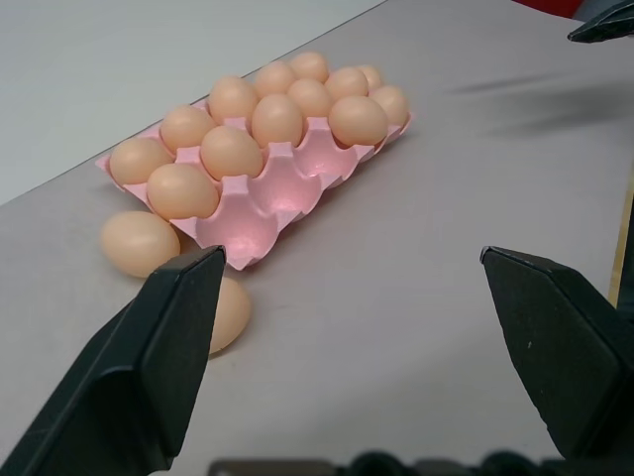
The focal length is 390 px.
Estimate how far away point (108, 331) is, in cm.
6.5
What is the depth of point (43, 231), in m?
0.261
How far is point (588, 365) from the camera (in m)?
0.065
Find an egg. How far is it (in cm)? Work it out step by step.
Position in the image: (140, 242)
Edge pixels: (110, 260), (165, 221)
Apparent size = √((165 - 110)² + (260 - 221)²) = 67 px
Real size ≈ 3.8 cm
Depth = focal length · real size / apparent size = 390 · 3.8 / 67 = 22.1 cm
